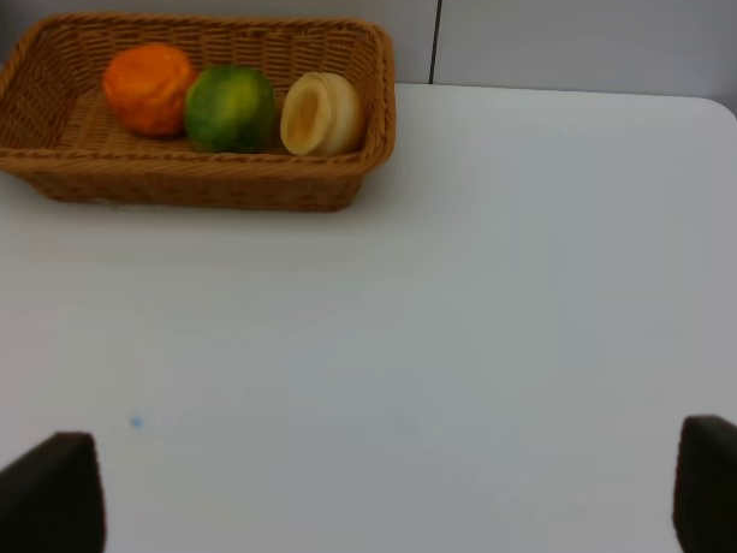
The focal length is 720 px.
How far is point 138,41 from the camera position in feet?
1.99

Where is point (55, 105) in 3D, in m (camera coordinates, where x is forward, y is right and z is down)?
(0.593, -0.254, -0.139)

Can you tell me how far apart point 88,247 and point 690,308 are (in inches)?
16.47

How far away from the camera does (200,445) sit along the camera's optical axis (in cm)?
41.4

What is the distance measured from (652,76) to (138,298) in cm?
47.0

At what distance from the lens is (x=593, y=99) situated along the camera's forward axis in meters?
0.66

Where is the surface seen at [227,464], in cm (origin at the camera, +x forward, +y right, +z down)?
(40.7, -7.9, 10.5)

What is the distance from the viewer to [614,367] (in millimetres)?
458

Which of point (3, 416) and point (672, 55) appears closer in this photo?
point (3, 416)

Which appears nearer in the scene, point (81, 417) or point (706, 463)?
point (706, 463)

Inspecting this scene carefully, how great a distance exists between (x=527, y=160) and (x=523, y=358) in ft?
0.66

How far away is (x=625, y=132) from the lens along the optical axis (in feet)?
2.04

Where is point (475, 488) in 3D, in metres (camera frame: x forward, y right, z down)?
(0.400, 0.059, 0.117)

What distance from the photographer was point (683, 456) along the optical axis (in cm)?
11.7

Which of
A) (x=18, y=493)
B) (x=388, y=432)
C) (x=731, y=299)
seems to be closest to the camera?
(x=18, y=493)

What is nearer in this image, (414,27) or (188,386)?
(188,386)

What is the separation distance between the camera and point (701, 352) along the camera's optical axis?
46.7 cm

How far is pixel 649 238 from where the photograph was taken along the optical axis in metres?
0.54

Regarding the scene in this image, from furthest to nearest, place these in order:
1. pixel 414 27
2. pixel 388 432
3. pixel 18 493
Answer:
pixel 414 27
pixel 388 432
pixel 18 493

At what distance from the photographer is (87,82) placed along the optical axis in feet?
2.05

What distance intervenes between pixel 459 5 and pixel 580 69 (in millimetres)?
124

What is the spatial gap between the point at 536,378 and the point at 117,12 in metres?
0.44

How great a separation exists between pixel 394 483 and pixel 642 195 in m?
0.32
